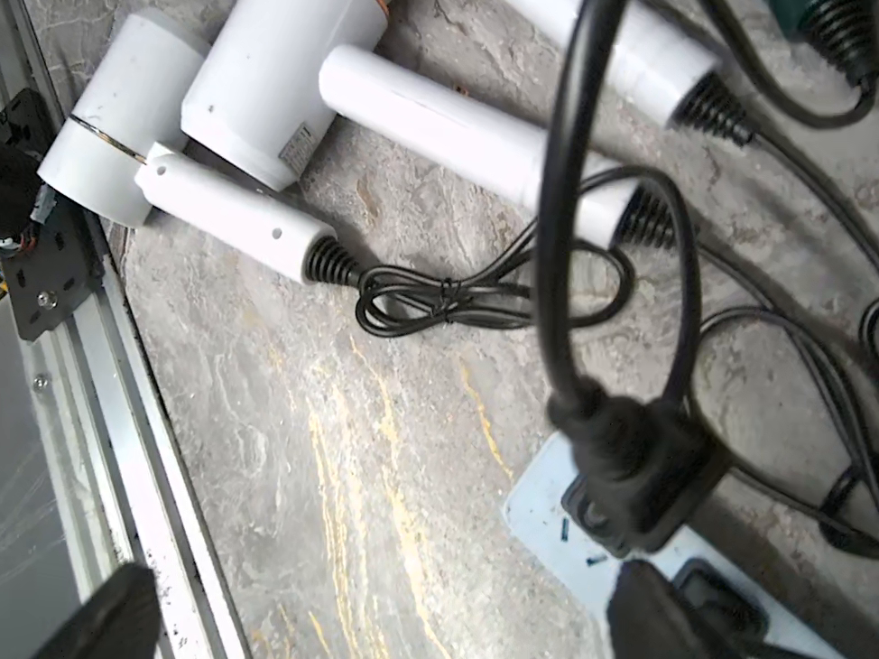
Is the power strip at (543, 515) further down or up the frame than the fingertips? up
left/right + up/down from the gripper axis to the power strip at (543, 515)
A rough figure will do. right: 6 cm; down: 11 cm
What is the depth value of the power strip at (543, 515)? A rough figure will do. around 25 cm
